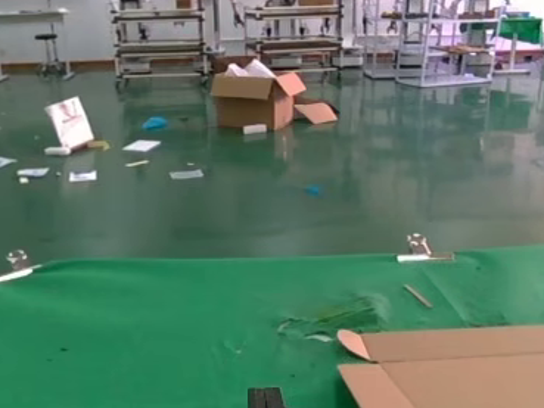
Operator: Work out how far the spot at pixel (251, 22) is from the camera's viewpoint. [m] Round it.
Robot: About 5.66 m from the camera.
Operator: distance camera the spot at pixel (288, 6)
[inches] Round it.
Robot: Depth: 219 in.
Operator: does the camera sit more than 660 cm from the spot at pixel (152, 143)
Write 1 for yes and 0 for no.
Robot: 0
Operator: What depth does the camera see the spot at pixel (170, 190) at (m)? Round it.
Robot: Depth: 3.17 m.
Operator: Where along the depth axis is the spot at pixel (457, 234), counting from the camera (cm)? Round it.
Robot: 268 cm from the camera.
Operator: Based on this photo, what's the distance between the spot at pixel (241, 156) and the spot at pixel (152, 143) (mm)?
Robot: They're about 677 mm apart.
